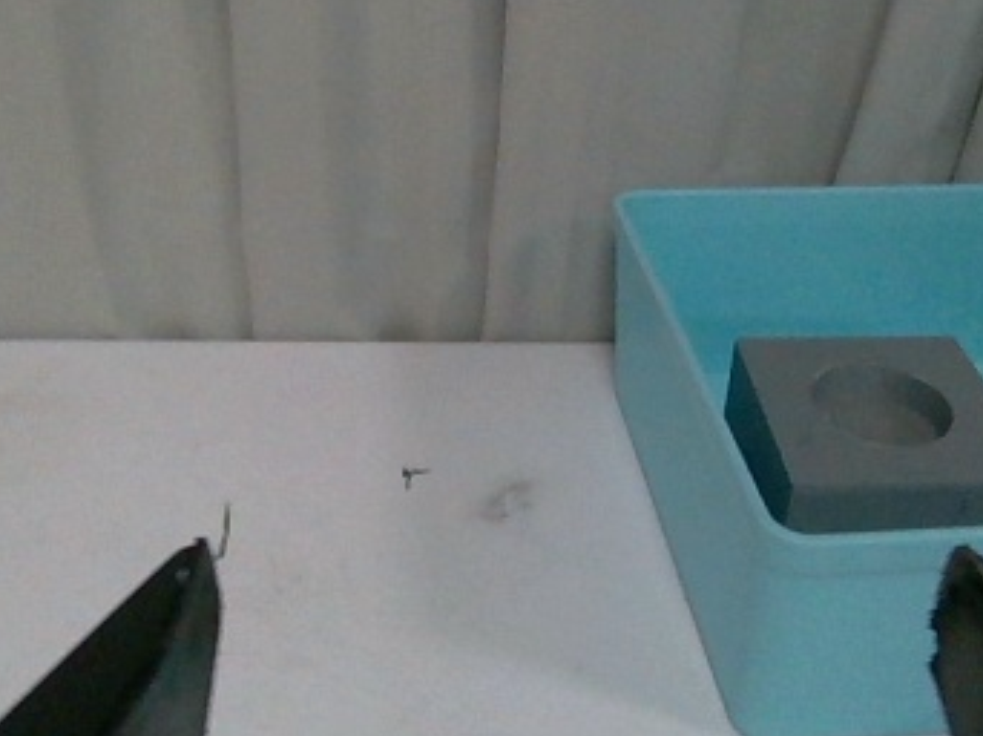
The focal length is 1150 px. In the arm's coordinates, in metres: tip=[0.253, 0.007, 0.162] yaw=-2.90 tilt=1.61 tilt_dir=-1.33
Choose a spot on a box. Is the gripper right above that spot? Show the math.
Box: at (823, 616)
Spot straight below the gripper: below the picture
Gap right in the picture: about 0.112 m
Gap up in the picture: about 0.187 m
Picture right, in the arm's axes = (cos(yaw), sin(yaw)) = (cos(-2.90), sin(-2.90)) = (-0.971, -0.239)
Picture up, in the arm's axes = (-sin(yaw), cos(yaw)) = (0.239, -0.971)
Move = gap right * picture right + gap up * picture up = 0.112 * (-0.971, -0.239) + 0.187 * (0.239, -0.971) = (-0.064, -0.208) m
Goal = tip + move = (0.253, 0.007) + (-0.064, -0.208) = (0.189, -0.201) m
Distance to move = sqrt((-0.064)^2 + (-0.208)^2) = 0.218 m
Lined up (within 0.02 m)? 0.218 >= 0.02, so no
